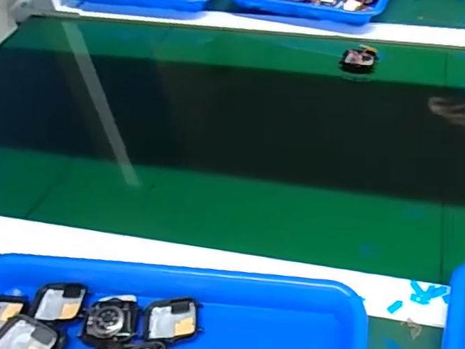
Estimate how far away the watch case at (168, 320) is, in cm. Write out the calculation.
Endpoints: (145, 320), (198, 320)
True size ≈ 4.5 cm
Size in the image = 198 - 145 = 53 px
Focal length ≈ 490 px
Depth = focal length × true size / size in the image = 490 × 4.5 / 53 = 41.6 cm
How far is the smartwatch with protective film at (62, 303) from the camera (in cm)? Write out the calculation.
Endpoints: (33, 302), (83, 302)
True size ≈ 4.3 cm
Size in the image = 83 - 33 = 50 px
Depth = focal length × true size / size in the image = 490 × 4.3 / 50 = 42.1 cm
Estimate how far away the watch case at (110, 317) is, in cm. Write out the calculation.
Endpoints: (83, 320), (137, 320)
True size ≈ 4.5 cm
Size in the image = 137 - 83 = 54 px
Depth = focal length × true size / size in the image = 490 × 4.5 / 54 = 40.8 cm
